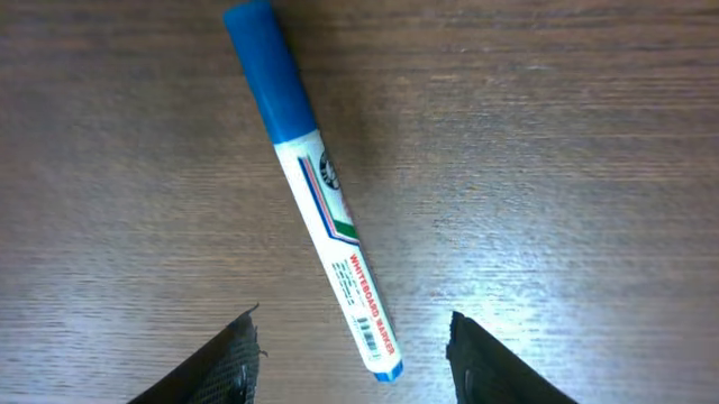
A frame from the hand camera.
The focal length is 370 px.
### does pixel 645,70 sit further than 90 millimetres away from the lens
yes

### I'd like the distance from the camera to the whiteboard marker at 324,202. I need it in mm. A rough figure will do. Don't use digits.
one hundred nineteen millimetres

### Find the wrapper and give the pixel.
wrapper not found

### Give me the range from the camera to pixel 257,263. I need it in mm. A rough figure will do. Don't use digits.
one hundred forty-five millimetres

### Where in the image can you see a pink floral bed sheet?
not in view

